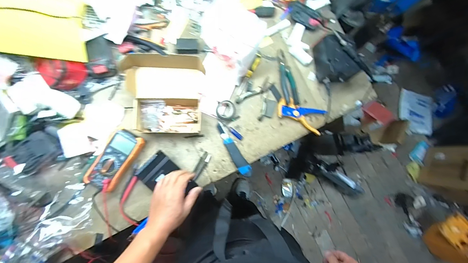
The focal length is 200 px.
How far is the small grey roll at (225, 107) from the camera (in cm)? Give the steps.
Edge pixels: (215, 110), (236, 110)
Physical span parallel to the image plane ≈ 6.7 cm
Span in pixels = 236 - 215 = 21 px
Distance = focal length · physical span / span in pixels = 200 · 6.7 / 21 = 63.8 cm
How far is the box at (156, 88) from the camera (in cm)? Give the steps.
Edge pixels: (118, 68), (204, 68)
Physical span parallel to the image plane ≈ 25.2 cm
Span in pixels = 204 - 118 = 86 px
Distance = focal length · physical span / span in pixels = 200 · 25.2 / 86 = 58.6 cm
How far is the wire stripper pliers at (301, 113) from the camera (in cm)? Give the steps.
Edge pixels: (279, 101), (324, 114)
Physical span parallel to the image plane ≈ 16.1 cm
Span in pixels = √((324 - 279)² + (114 - 101)²) = 47 px
Distance = focal length · physical span / span in pixels = 200 · 16.1 / 47 = 68.5 cm
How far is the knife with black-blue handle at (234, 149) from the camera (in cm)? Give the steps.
Edge pixels: (216, 125), (249, 176)
Physical span parallel to the image plane ≈ 19.5 cm
Span in pixels = √((249 - 216)² + (176 - 125)²) = 61 px
Distance = focal length · physical span / span in pixels = 200 · 19.5 / 61 = 63.9 cm
